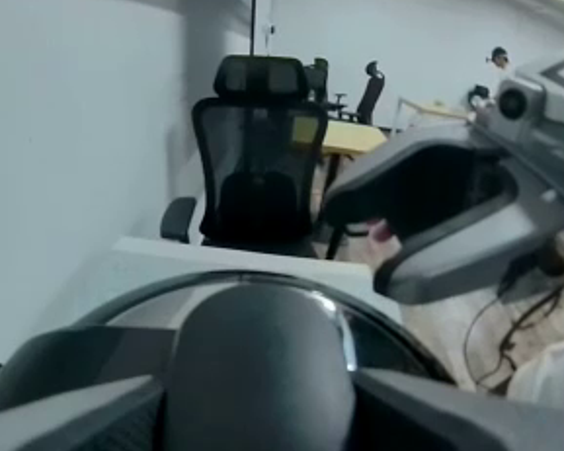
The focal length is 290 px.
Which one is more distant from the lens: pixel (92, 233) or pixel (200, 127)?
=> Ranking pixel (92, 233) and pixel (200, 127) by depth, the farther comes out as pixel (200, 127).
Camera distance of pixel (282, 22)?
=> Pixel (282, 22) sits 412.1 centimetres from the camera.
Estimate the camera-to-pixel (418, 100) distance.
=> Relative to the camera, pixel (418, 100) sits at a depth of 462.3 centimetres.
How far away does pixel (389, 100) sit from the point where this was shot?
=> Pixel (389, 100) sits 462.6 centimetres from the camera.
